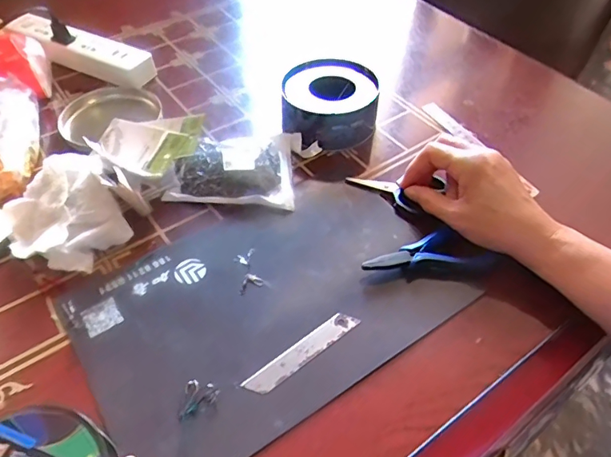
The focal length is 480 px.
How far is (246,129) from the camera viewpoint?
570mm

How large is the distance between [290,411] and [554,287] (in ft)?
0.79

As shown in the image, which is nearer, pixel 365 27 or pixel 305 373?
pixel 305 373

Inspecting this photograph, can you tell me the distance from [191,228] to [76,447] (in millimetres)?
222

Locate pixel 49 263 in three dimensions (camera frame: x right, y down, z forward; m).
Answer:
(-0.228, 0.031, 0.431)

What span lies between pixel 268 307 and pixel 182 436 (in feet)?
0.40

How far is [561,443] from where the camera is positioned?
1.09 meters

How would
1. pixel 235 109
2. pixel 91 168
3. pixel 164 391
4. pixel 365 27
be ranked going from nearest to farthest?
pixel 164 391
pixel 91 168
pixel 235 109
pixel 365 27

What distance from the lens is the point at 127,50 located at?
64.2cm

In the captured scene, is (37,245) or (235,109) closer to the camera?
(37,245)

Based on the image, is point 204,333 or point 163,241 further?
point 163,241

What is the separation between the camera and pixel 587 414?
1145 millimetres

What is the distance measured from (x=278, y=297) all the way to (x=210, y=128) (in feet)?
0.84

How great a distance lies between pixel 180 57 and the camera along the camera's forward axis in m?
0.69

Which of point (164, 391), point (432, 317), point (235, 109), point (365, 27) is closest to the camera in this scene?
point (164, 391)

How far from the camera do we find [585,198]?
2.884 ft

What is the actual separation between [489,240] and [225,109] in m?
0.35

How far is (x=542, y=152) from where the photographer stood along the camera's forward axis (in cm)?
83.4

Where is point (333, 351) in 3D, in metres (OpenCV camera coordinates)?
(0.022, 0.098, 0.386)

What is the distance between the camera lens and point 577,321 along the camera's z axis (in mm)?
410

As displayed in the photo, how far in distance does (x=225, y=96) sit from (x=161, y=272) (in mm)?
276

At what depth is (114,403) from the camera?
354 millimetres

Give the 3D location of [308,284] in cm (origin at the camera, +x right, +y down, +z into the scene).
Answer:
(0.2, 5.0, 43.2)
